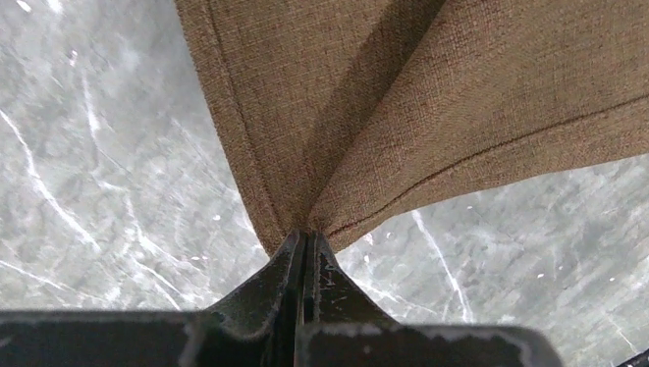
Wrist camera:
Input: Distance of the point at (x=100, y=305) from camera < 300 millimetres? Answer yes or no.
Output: Yes.
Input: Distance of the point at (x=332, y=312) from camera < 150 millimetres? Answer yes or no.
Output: Yes.
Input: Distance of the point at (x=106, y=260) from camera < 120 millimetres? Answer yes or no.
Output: No.
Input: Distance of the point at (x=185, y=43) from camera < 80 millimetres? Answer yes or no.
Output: No.
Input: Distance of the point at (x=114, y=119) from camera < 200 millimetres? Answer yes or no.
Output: Yes.
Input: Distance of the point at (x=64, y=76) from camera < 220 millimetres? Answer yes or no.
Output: Yes.
